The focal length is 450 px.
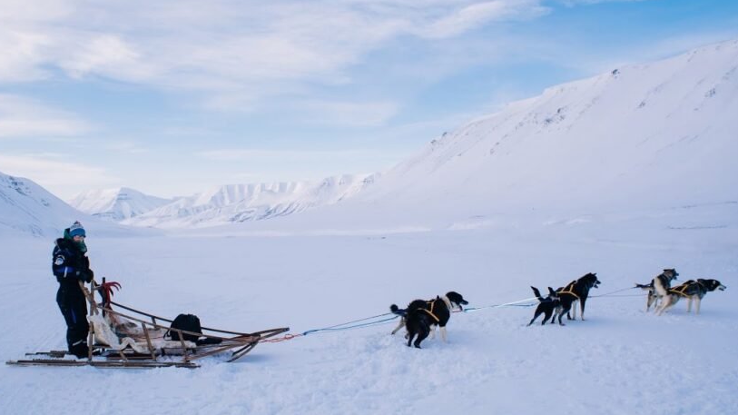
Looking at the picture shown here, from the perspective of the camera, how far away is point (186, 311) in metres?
11.2

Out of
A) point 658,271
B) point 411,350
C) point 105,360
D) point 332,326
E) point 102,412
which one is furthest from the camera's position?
point 658,271

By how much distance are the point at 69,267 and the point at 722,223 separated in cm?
3340

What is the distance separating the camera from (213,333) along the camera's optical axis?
9808 millimetres

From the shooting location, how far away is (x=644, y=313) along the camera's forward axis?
381 inches

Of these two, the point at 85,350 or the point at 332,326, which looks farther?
the point at 332,326

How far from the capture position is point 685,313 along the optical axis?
9.68 metres

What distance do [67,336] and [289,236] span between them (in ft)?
164

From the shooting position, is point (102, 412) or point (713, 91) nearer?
point (102, 412)

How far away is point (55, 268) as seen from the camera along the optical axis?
612 cm

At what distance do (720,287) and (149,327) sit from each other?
11.5 m

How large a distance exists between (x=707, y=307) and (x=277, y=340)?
9280 millimetres

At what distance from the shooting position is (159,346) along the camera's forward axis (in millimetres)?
6377

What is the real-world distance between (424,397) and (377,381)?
2.32 ft

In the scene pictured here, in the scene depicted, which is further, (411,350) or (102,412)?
(411,350)

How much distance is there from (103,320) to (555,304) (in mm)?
7847

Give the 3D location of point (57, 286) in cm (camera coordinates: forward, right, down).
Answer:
(1367, -994, 251)

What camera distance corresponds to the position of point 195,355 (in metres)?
6.30

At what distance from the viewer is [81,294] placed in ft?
20.8

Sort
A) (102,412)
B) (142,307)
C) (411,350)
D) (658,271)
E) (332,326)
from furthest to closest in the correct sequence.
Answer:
(658,271)
(142,307)
(332,326)
(411,350)
(102,412)

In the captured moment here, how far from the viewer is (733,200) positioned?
40014 millimetres

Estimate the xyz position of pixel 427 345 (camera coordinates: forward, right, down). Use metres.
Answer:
(7.65, 0.97, 2.34)

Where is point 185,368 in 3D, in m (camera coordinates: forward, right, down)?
(6.06, -2.57, 2.24)
